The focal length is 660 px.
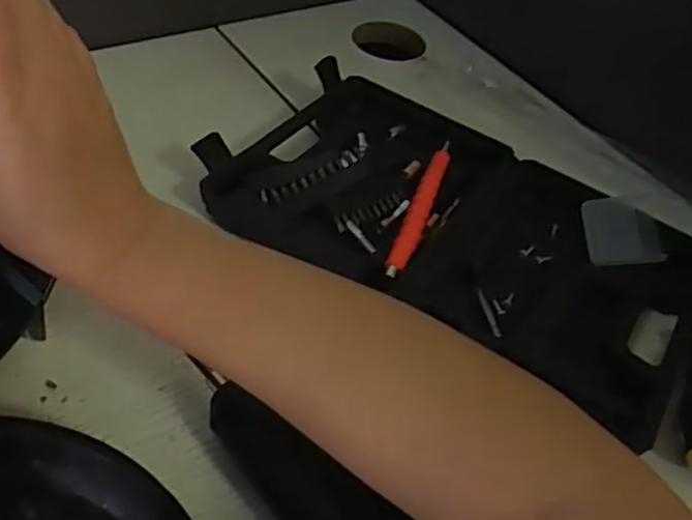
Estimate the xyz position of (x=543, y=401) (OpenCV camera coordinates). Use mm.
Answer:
(81, 58, 270)

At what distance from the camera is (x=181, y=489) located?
35.5 centimetres

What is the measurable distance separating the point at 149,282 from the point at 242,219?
21.9 cm

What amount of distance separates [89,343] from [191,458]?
0.332 ft

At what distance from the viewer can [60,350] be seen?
0.397m

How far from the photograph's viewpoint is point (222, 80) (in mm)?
622

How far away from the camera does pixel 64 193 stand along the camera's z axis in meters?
0.254

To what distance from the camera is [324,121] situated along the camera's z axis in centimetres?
57.0

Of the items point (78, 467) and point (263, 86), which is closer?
point (78, 467)

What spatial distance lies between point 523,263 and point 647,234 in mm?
96

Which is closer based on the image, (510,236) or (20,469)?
(20,469)

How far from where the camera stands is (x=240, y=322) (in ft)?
0.865

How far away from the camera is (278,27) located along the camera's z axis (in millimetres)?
703

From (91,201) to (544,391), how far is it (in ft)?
0.652

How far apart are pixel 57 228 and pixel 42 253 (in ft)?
0.041

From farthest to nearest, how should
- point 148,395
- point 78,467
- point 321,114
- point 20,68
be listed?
point 321,114 → point 148,395 → point 78,467 → point 20,68

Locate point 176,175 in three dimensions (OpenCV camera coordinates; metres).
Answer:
(-0.133, -0.066, 0.518)

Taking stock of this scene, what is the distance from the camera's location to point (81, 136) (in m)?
0.261

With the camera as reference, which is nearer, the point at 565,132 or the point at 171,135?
the point at 171,135

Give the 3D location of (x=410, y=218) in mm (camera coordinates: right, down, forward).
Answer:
(47, -31, 486)

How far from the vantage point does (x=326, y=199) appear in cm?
48.8

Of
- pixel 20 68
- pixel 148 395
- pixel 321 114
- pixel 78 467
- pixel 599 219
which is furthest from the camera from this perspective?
pixel 321 114

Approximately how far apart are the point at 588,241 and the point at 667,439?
165 millimetres
